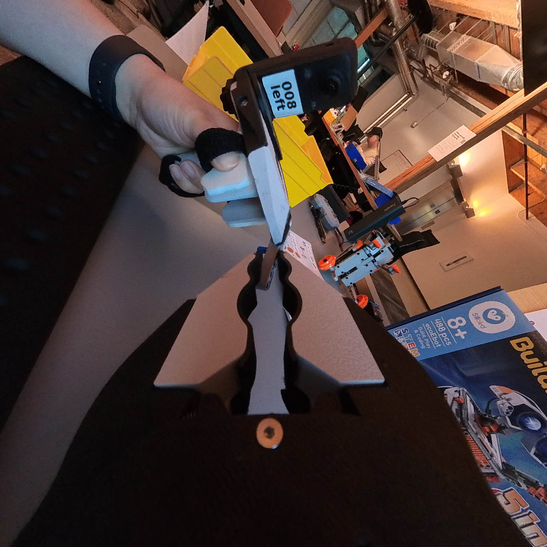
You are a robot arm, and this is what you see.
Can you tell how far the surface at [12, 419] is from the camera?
0.109 metres
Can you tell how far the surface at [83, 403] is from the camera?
0.129 metres
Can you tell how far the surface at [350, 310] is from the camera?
0.089 metres
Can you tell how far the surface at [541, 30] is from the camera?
2.046 metres
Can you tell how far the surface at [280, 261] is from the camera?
0.125 metres
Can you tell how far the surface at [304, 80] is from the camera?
0.198 metres
